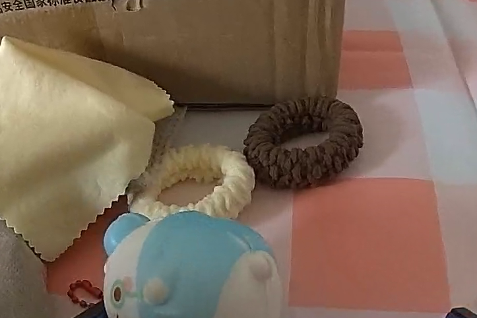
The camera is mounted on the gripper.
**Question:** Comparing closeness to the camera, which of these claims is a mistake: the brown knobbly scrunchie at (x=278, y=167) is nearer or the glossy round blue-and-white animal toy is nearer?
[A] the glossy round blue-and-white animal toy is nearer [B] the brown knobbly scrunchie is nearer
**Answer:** [B]

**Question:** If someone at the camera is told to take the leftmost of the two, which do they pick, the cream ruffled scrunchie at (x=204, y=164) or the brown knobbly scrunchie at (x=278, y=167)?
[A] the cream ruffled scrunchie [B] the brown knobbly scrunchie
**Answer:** [A]

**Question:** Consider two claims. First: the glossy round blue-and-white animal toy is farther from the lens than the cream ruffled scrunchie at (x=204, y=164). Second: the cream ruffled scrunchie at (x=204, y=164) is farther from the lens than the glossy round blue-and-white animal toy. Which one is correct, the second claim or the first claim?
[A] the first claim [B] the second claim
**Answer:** [B]

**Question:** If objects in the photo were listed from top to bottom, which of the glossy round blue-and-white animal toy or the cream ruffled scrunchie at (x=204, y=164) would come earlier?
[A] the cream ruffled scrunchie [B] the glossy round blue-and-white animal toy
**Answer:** [A]

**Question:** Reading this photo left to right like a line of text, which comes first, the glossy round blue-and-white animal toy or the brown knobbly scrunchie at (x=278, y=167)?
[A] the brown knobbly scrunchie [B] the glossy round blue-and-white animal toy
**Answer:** [B]

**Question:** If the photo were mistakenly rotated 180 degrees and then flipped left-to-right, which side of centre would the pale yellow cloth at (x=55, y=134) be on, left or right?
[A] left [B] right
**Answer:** [A]

